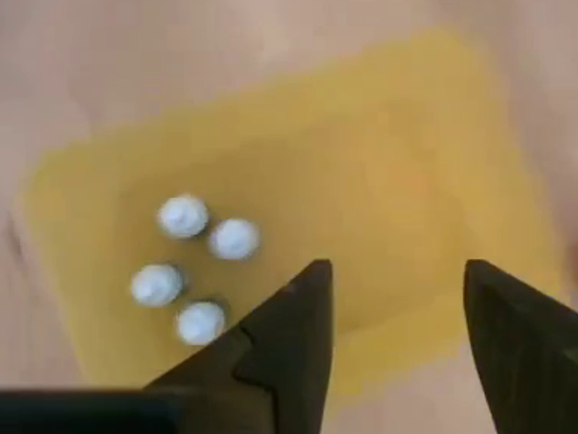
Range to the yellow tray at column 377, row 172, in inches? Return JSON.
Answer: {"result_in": 10.1}
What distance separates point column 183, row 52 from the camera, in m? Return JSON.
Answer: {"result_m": 0.259}
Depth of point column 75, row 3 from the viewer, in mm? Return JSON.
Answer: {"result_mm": 259}
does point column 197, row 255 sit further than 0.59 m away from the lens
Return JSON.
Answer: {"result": false}
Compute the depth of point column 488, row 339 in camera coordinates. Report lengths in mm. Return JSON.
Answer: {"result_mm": 88}
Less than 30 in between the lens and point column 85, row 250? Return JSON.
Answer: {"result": true}
